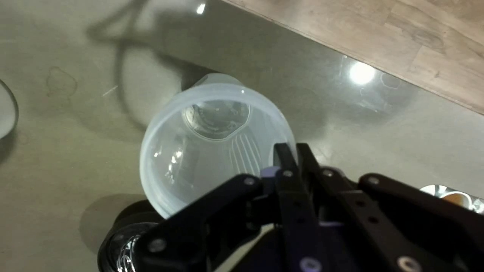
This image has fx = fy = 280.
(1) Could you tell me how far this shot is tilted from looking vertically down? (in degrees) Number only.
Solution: 20
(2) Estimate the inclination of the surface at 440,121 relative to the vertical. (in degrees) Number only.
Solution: 90
